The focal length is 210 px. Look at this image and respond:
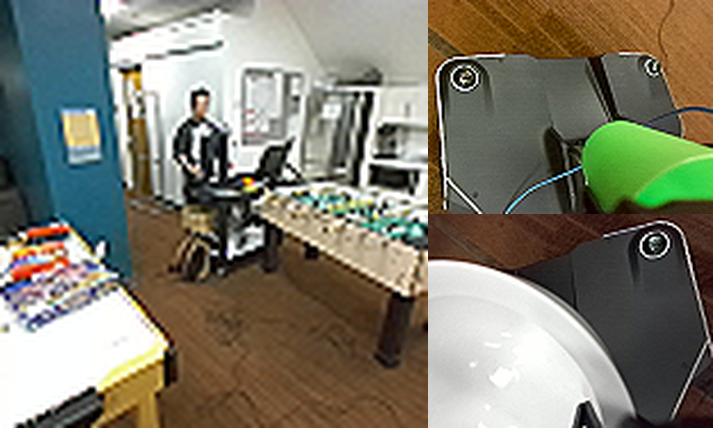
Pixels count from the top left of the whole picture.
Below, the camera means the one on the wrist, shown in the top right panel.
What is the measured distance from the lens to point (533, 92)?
0.48 meters

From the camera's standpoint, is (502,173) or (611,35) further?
(611,35)

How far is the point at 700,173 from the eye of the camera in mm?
163

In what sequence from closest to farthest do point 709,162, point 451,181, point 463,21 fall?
point 709,162 < point 451,181 < point 463,21

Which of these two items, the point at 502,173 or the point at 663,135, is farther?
the point at 502,173

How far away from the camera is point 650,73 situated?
67.9 cm

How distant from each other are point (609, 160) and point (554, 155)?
0.988ft

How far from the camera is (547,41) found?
2.810 ft

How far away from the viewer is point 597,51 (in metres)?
0.95

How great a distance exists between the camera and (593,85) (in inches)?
23.87

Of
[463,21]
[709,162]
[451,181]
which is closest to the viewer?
[709,162]

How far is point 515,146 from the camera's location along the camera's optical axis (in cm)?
42.8

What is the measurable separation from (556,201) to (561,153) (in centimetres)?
9.5

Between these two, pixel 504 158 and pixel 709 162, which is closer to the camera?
pixel 709 162

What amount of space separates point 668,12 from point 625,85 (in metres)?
0.74

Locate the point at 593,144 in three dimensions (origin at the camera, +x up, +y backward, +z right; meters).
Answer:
(-0.033, -0.184, 0.020)

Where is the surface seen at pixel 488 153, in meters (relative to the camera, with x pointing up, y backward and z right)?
(-0.094, -0.408, -0.166)

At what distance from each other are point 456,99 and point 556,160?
244mm

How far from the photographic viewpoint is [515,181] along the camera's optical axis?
0.41 meters

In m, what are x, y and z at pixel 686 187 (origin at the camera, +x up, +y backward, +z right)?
(-0.066, -0.175, 0.094)

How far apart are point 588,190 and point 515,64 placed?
39.8 cm

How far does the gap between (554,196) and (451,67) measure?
0.35m

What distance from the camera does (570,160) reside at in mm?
413
